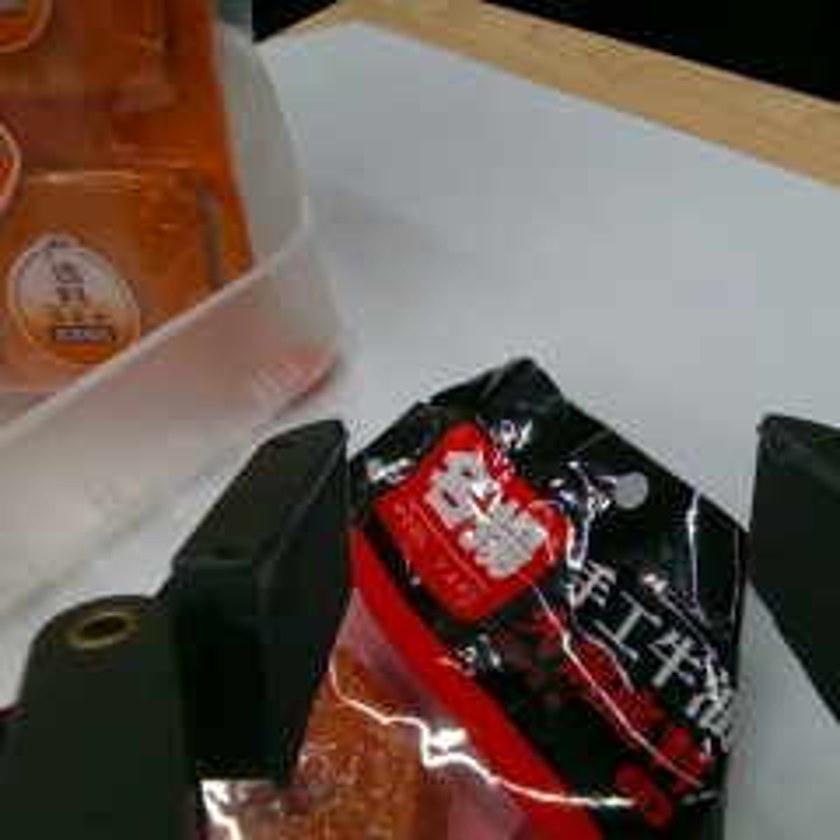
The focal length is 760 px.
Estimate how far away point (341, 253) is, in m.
0.274
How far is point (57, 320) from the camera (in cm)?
20.4
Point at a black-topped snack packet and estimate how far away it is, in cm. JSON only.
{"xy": [547, 561], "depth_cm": 16.0}
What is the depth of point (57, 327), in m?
0.206
